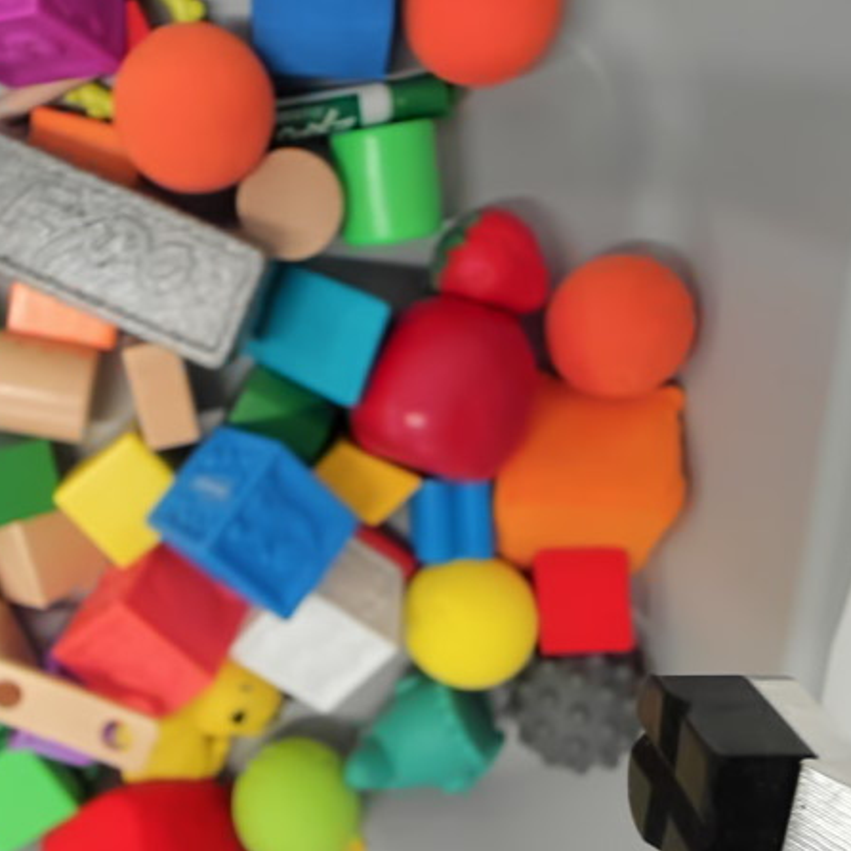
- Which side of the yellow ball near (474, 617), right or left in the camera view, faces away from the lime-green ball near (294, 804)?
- Right.
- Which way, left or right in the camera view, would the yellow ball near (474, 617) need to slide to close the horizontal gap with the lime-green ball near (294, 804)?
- Left.
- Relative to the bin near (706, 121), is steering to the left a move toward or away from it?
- Away from.
